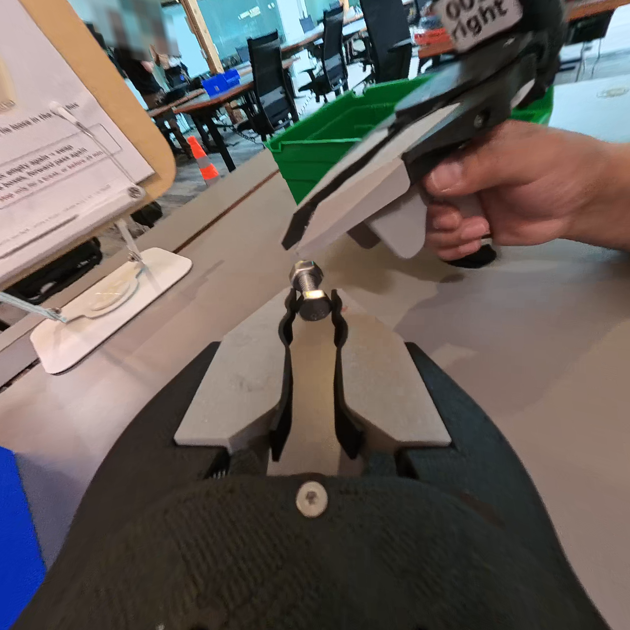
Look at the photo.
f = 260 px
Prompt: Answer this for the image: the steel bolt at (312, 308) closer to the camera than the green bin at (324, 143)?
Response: Yes.

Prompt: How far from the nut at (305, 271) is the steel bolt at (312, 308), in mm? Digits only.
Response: 22

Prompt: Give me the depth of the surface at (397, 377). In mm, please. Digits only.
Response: 81

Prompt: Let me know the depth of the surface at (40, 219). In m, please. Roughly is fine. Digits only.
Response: 0.26

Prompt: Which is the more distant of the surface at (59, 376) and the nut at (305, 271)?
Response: surface at (59, 376)

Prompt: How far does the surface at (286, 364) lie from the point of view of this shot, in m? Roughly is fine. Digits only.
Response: 0.09

